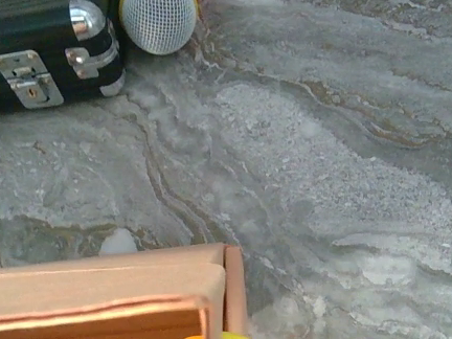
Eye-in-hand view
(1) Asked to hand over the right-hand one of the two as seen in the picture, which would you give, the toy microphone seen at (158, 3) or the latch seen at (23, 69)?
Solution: the toy microphone
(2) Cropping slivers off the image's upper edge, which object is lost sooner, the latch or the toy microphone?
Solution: the toy microphone
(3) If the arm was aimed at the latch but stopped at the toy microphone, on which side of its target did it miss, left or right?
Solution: right
